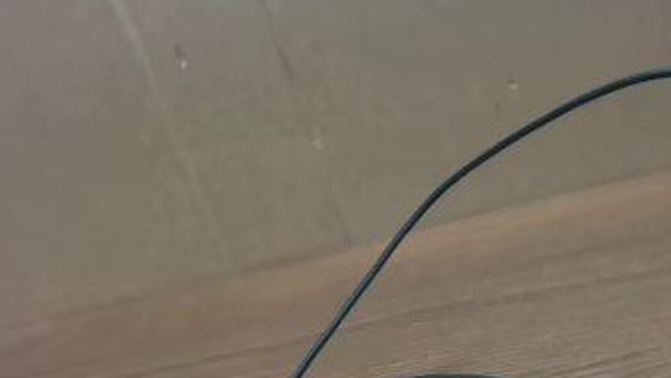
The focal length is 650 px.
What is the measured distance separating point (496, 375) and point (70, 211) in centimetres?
52.6

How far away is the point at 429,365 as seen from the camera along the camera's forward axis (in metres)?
0.428

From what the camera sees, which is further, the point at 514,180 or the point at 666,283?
the point at 514,180

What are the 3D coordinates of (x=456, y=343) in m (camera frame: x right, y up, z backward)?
(0.086, -0.108, -0.441)

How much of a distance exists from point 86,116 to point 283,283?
0.265 meters

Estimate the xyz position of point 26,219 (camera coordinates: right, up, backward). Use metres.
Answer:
(-0.343, -0.036, -0.753)

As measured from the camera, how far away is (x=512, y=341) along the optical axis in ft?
1.377

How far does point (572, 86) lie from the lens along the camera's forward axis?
0.564 meters

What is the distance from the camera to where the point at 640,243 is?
47.1 centimetres

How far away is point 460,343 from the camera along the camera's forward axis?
43.9cm

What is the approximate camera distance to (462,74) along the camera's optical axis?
1.914 ft

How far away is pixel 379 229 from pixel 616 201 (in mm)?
230

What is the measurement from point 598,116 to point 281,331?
33.8 cm

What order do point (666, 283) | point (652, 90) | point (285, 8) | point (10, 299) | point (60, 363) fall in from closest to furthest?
point (666, 283), point (652, 90), point (285, 8), point (60, 363), point (10, 299)

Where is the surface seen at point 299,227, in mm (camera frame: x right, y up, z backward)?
(-35, -41, -677)

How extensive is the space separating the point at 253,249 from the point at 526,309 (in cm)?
33.6

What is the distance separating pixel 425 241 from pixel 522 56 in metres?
0.190

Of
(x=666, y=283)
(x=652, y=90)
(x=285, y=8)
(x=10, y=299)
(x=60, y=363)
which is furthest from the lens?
(x=10, y=299)

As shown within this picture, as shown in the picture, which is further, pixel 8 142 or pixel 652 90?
pixel 8 142

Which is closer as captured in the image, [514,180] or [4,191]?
[514,180]

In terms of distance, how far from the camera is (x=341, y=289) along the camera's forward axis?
58.2 cm

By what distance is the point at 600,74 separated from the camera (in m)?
0.555

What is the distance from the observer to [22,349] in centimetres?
73.0
